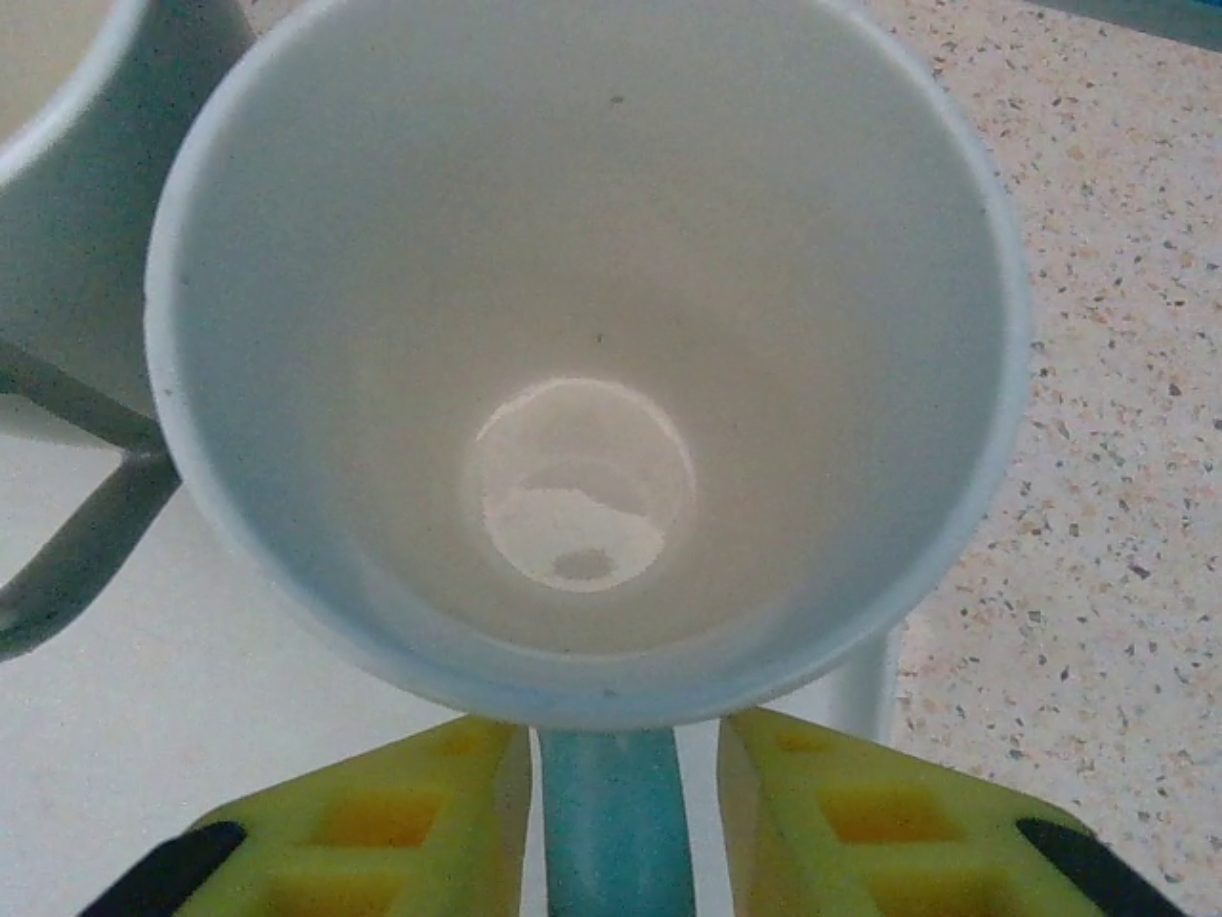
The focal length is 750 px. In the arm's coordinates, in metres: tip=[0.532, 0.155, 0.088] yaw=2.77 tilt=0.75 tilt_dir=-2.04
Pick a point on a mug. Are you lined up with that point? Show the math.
Mug: at (573, 287)
Going straight down, the gripper lands at: (624, 744)
Error right in the image: about -0.007 m
Error up in the image: about 0.070 m
Image right, in the arm's axes = (cos(yaw), sin(yaw)) = (cos(2.77), sin(2.77)) = (-0.932, 0.363)
Image up, in the arm's axes = (-sin(yaw), cos(yaw)) = (-0.363, -0.932)
Move = error right * image right + error up * image up = -0.007 * (-0.932, 0.363) + 0.070 * (-0.363, -0.932) = (-0.019, -0.068) m
New position = tip + move = (0.532, 0.155) + (-0.019, -0.068) = (0.513, 0.087) m
Distance to move = sqrt((-0.019)^2 + (-0.068)^2) = 0.071 m
Lined up (within 0.02 m)? 0.071 >= 0.02, so no
